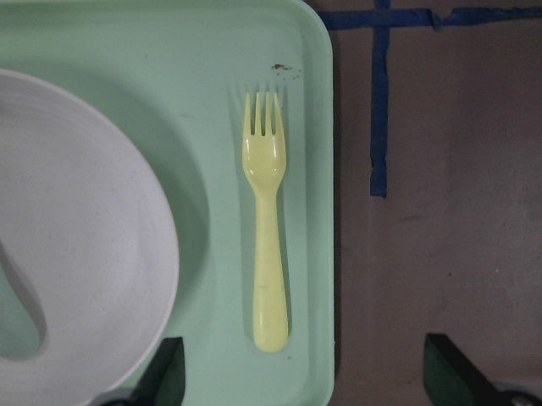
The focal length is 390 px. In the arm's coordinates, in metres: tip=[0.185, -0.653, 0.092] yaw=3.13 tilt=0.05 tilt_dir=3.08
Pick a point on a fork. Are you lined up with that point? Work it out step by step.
Fork: pixel (267, 245)
Where the gripper would land: (286, 282)
Offset right in the image ≈ -0.011 m
Offset up in the image ≈ 0.024 m
Image right, in the arm's axes = (cos(yaw), sin(yaw)) = (cos(3.13), sin(3.13)) = (-1.000, 0.012)
Image up, in the arm's axes = (-sin(yaw), cos(yaw)) = (-0.012, -1.000)
Move = offset right × image right + offset up × image up = -0.011 × (-1.000, 0.012) + 0.024 × (-0.012, -1.000) = (0.011, -0.024) m
Target = tip + move = (0.185, -0.653) + (0.011, -0.024) = (0.196, -0.677) m
Length of the move = √(0.011² + (-0.024)²) = 0.026 m
Lined up (within 0.02 m)? 0.026 ≥ 0.02, so no
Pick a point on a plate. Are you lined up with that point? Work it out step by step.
Plate: pixel (84, 237)
Where the gripper would land: (286, 282)
Offset right in the image ≈ -0.119 m
Offset up in the image ≈ 0.033 m
Image right, in the arm's axes = (cos(yaw), sin(yaw)) = (cos(3.13), sin(3.13)) = (-1.000, 0.012)
Image up, in the arm's axes = (-sin(yaw), cos(yaw)) = (-0.012, -1.000)
Move = offset right × image right + offset up × image up = -0.119 × (-1.000, 0.012) + 0.033 × (-0.012, -1.000) = (0.119, -0.034) m
Target = tip + move = (0.185, -0.653) + (0.119, -0.034) = (0.304, -0.687) m
Length of the move = √(0.119² + (-0.034)²) = 0.124 m
Lined up (within 0.02 m)? 0.124 ≥ 0.02, so no
